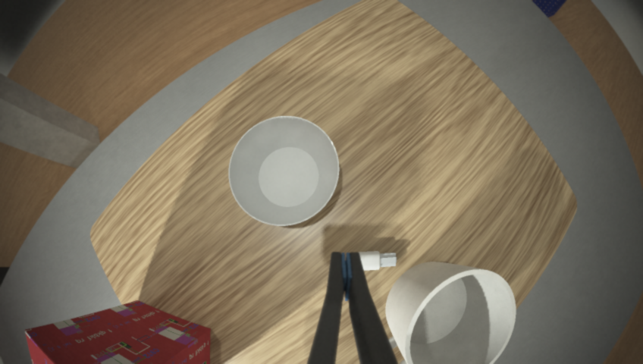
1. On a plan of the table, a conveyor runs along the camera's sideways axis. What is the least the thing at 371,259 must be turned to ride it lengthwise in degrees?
1°
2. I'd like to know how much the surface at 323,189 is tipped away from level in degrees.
61°
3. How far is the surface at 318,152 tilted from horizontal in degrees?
60°
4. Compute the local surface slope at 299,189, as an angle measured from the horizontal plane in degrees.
0°
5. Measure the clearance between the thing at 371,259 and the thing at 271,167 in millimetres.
53 millimetres
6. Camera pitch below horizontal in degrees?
79°
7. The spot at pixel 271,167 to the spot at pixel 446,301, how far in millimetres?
210 millimetres
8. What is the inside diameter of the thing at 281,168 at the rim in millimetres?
88 millimetres
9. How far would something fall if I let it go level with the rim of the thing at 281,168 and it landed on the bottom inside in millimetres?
31 millimetres
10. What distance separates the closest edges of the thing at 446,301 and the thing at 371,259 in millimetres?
13 millimetres
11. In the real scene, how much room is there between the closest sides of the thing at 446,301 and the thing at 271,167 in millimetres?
91 millimetres
